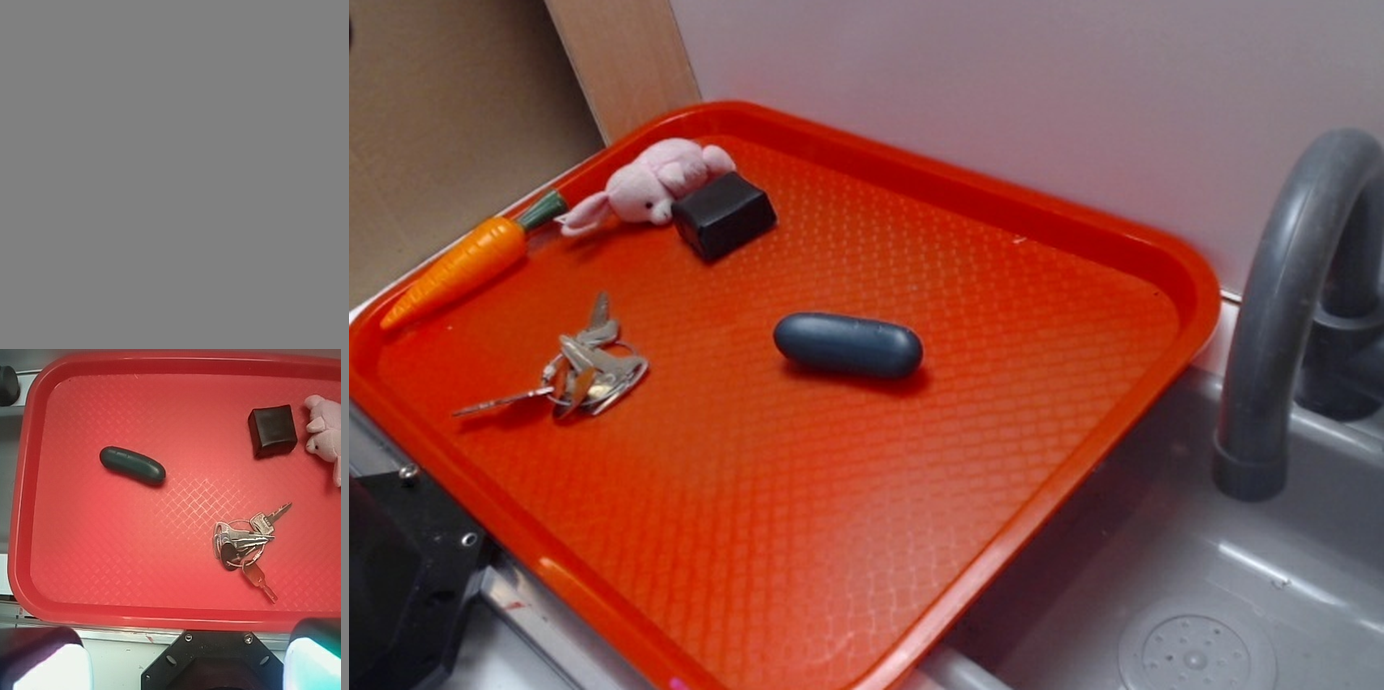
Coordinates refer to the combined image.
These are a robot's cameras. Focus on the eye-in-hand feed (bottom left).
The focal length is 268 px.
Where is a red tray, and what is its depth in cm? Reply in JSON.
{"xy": [96, 583], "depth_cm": 28.7}
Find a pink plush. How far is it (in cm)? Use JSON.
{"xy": [327, 426], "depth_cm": 26.6}
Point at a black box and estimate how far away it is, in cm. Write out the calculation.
Position in the image: (273, 429)
Edges: (268, 407), (277, 454)
Size in the image = √((277 - 268)² + (454 - 407)²) = 48 px
Physical size ≈ 5.0 cm
Depth = focal length · physical size / size in the image = 268 · 5.0 / 48 = 27.9 cm
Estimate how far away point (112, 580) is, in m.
0.287
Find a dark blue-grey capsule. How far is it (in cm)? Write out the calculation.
Position in the image: (133, 466)
Edges: (100, 452), (165, 477)
Size in the image = √((165 - 100)² + (477 - 452)²) = 70 px
Physical size ≈ 7.5 cm
Depth = focal length · physical size / size in the image = 268 · 7.5 / 70 = 28.7 cm
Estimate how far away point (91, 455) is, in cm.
30.0
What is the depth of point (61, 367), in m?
0.304
